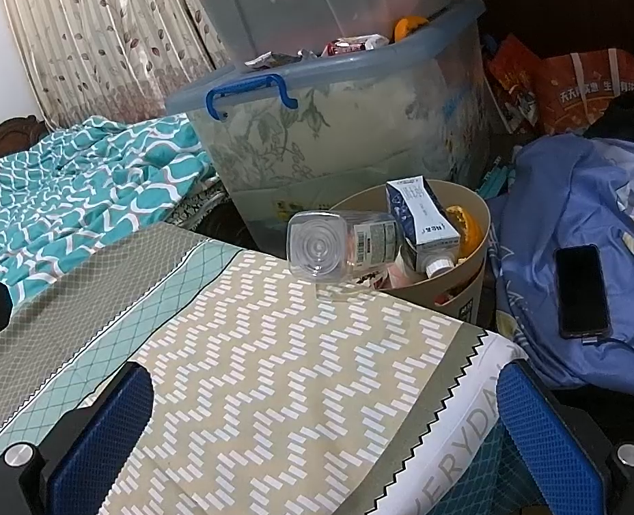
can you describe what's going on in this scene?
it looks like a cluttered bedroom, with patterned fabric spread out in front and teal and white bedding off to the left. a big clear storage tub with a blue handle sits at the back, near a round container full of odds and ends. on the right there's a dark phone lying on some blue fabric, and two blue gripper pads show at the bottom corners.

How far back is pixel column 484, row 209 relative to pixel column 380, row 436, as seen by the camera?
0.192 meters

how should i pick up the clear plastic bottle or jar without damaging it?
grip it gently around its sides, since thin plastic could dent if you squeeze hard.

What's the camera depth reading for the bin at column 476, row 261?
0.401 meters

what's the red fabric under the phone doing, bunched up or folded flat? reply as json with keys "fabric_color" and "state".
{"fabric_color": "blue, not red", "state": "bunched up and wrinkled"}

